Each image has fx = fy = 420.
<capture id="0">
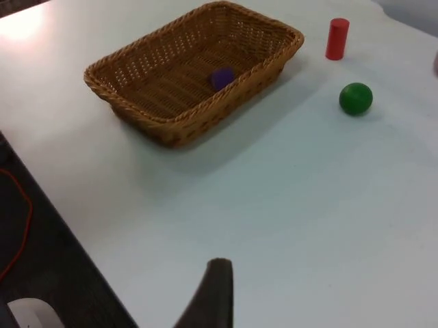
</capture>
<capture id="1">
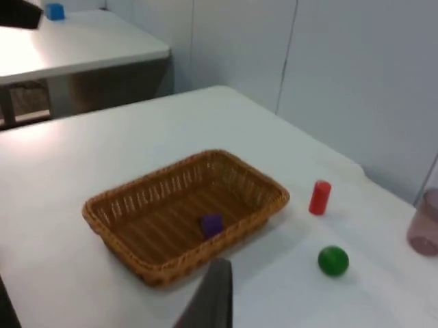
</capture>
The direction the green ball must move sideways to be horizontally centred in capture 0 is left.
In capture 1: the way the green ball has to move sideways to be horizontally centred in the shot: left.
